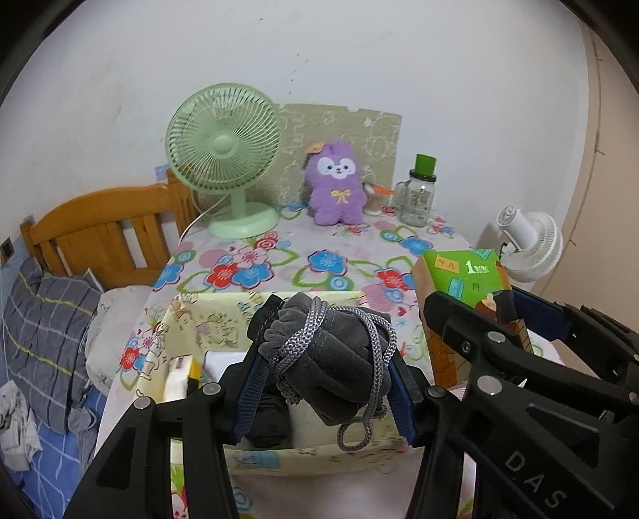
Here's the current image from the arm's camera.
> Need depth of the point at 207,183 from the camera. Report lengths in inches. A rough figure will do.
16 inches
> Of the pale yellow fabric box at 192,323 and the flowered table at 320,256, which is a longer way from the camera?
the flowered table
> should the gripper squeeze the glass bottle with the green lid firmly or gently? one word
Gently
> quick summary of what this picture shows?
A black robot gripper holds a dark grey bundle with a braided cord over a fabric bin on a flower-print table, with two fans, a purple plush toy and a bed with a wooden headboard behind it.
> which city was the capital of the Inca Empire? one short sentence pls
Cusco was the capital of the Inca Empire.
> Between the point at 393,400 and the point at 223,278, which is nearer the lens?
the point at 393,400
